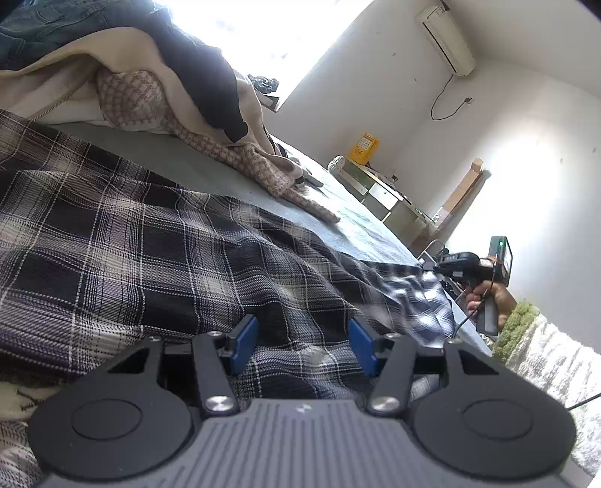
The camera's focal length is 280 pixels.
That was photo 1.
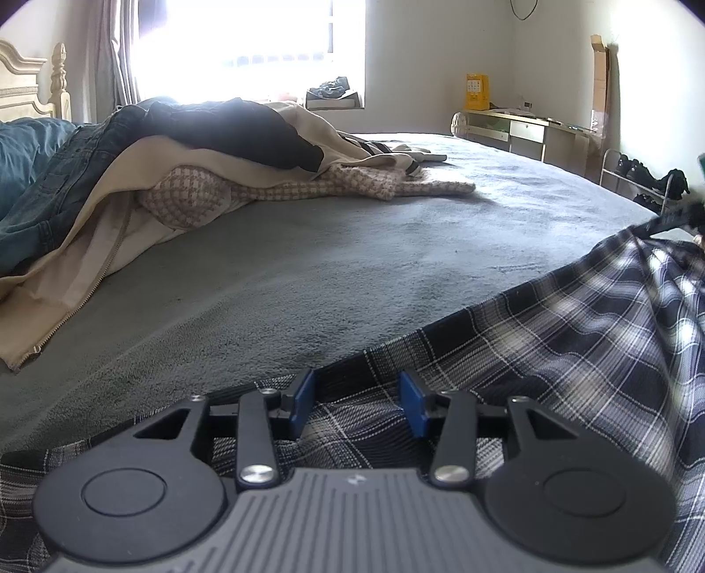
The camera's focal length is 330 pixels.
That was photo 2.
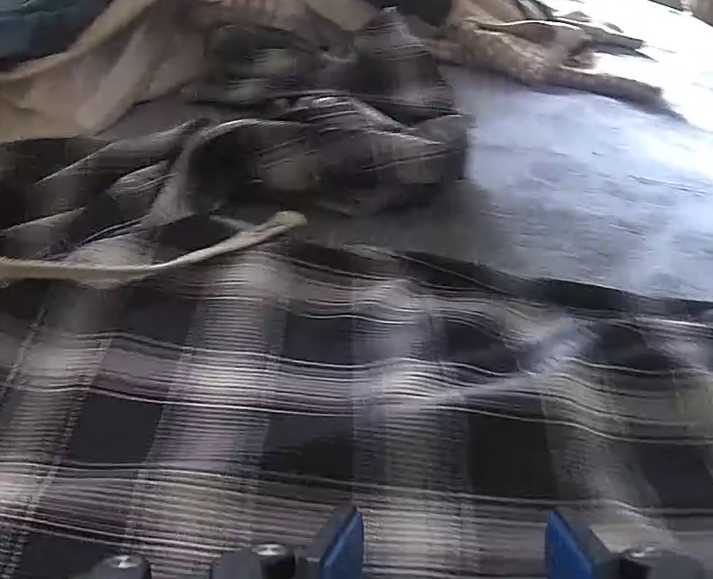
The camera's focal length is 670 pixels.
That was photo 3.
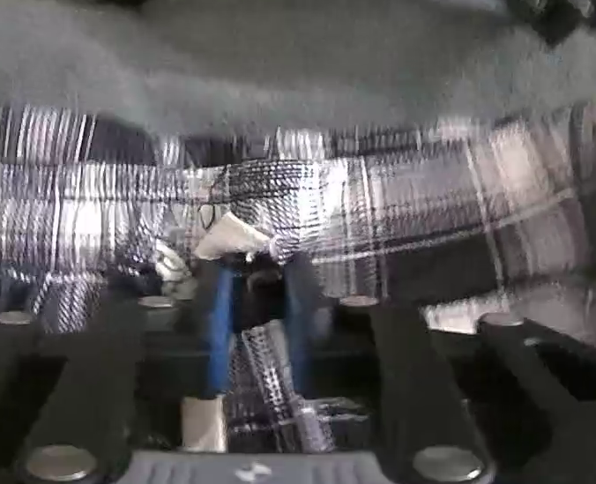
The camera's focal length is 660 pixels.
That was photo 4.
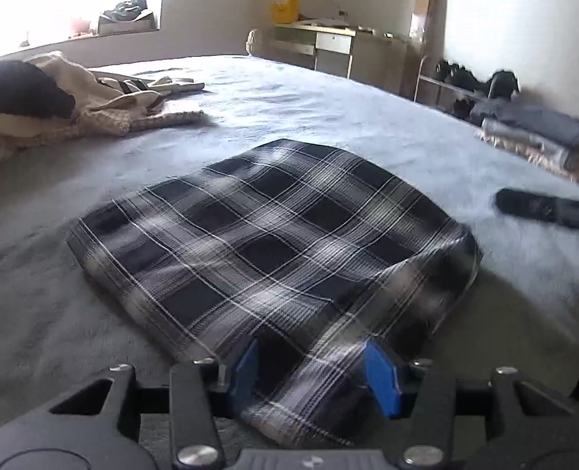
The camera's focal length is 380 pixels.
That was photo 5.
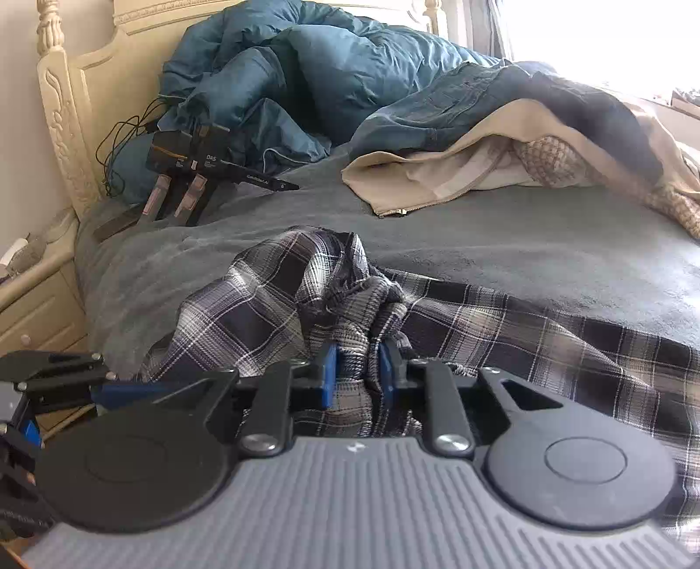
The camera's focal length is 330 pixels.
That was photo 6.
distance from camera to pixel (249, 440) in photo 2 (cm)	7
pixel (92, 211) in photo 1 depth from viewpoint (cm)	13
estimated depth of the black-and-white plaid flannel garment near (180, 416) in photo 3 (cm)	21
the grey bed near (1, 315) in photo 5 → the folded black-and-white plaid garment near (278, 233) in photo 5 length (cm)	22
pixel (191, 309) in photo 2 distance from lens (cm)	22
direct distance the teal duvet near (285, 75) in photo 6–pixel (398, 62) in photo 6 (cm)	31
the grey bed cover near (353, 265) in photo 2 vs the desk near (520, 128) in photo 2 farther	desk
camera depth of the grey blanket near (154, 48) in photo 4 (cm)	24
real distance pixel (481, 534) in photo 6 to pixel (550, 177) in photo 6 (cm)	46
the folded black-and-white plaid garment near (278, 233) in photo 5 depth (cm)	29
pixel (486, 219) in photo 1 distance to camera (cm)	174
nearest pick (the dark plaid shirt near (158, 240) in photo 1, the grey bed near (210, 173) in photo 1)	dark plaid shirt
